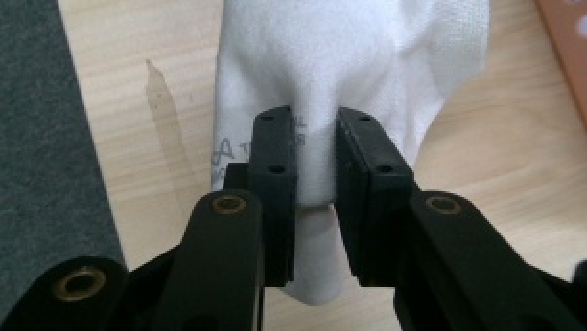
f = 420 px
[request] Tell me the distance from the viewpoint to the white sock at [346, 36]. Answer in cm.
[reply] 11.5 centimeters
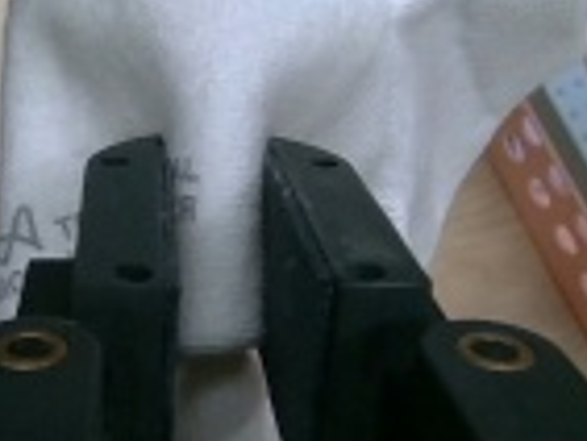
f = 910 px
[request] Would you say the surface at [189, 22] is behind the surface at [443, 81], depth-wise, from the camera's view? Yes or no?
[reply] no
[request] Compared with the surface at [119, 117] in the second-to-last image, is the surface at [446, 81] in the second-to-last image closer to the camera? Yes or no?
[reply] yes
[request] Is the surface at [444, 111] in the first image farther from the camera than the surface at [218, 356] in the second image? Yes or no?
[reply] yes
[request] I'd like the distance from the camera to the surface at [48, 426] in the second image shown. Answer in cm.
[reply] 6.4 centimeters
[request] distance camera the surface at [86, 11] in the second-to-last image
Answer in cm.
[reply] 17.2 centimeters
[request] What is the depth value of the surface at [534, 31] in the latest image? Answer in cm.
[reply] 14.4 centimeters
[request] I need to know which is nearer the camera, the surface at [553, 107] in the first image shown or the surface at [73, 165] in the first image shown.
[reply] the surface at [553, 107] in the first image shown
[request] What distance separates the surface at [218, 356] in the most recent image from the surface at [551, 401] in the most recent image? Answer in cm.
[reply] 5.1 centimeters
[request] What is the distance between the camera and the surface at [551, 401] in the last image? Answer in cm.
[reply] 7.3 centimeters
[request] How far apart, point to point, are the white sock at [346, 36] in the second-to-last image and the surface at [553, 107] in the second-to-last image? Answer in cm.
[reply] 12.1 centimeters
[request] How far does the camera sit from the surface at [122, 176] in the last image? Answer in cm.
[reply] 10.0 centimeters
